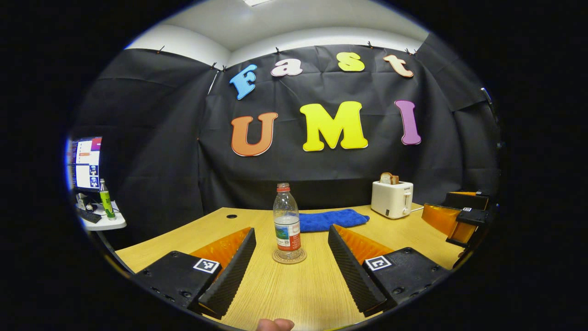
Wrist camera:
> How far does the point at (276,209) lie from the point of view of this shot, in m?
0.285
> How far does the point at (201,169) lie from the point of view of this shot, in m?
0.761
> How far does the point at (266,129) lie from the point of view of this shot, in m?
0.747
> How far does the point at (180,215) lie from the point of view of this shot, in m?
0.606
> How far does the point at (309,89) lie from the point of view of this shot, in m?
0.707
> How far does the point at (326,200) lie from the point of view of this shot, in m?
0.700
